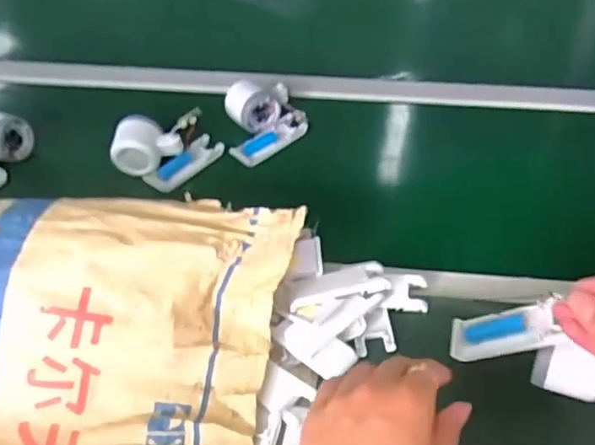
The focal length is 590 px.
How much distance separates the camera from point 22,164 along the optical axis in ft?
2.979

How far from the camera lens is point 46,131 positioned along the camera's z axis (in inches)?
35.53

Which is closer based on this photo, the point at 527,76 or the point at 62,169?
the point at 62,169

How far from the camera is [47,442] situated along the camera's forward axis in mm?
517

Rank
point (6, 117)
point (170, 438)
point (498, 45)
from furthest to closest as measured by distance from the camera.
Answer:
1. point (498, 45)
2. point (6, 117)
3. point (170, 438)

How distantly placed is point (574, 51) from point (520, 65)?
0.119 m

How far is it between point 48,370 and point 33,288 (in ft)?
0.234

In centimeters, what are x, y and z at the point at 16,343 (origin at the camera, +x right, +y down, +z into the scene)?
(-22.8, 10.2, 51.3)

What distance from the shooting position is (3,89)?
0.872 m

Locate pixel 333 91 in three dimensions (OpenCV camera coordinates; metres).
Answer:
(0.060, -0.197, 0.919)

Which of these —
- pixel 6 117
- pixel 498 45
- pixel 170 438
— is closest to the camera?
pixel 170 438

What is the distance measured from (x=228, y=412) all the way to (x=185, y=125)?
400mm

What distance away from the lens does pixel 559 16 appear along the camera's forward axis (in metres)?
1.074

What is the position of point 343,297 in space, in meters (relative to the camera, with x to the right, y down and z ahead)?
(0.047, 0.075, 0.575)

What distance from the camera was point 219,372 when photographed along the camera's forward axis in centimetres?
54.6

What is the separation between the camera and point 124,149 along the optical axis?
0.789 m

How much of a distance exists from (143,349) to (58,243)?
0.370 feet

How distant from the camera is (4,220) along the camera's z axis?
53.9 centimetres

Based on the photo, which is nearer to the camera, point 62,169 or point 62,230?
point 62,230

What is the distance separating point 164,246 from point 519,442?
1.380 feet

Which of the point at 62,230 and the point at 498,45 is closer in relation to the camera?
the point at 62,230

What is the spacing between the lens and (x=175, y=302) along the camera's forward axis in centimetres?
53.2

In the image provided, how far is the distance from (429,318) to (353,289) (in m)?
0.086
